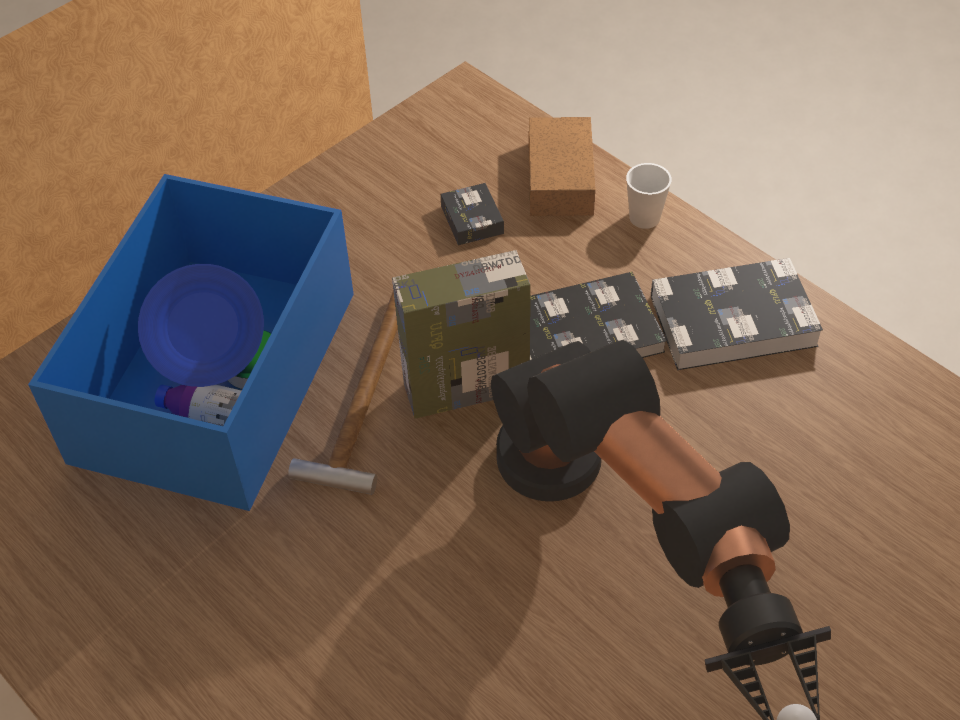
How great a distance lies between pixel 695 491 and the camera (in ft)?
4.709

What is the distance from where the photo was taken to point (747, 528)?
142.1 centimetres

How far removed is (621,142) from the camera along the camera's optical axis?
2.998 metres

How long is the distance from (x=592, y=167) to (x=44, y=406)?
2.811 feet

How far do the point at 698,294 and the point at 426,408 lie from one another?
414 millimetres

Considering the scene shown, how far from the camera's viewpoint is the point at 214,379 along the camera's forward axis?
173.1 cm

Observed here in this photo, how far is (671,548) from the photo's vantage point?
147.5cm

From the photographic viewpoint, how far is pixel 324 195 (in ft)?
6.678

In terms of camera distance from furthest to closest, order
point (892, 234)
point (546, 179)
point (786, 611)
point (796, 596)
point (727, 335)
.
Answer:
1. point (892, 234)
2. point (546, 179)
3. point (727, 335)
4. point (796, 596)
5. point (786, 611)

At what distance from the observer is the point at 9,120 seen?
1.987 meters

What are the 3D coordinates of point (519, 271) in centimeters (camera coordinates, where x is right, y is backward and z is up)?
(4.9, -163.6, 10.9)

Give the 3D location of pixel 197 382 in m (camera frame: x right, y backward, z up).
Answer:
(-0.367, -1.729, -0.029)

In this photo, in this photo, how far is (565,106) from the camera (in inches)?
121.21

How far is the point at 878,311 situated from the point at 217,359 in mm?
1473

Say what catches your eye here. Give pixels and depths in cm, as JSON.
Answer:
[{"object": "book", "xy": [595, 317], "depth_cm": 183.7}, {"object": "box", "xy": [561, 166], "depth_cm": 198.5}]

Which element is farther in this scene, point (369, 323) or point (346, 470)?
point (369, 323)

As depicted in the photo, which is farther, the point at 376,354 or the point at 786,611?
the point at 376,354

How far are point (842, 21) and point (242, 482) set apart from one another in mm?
2226
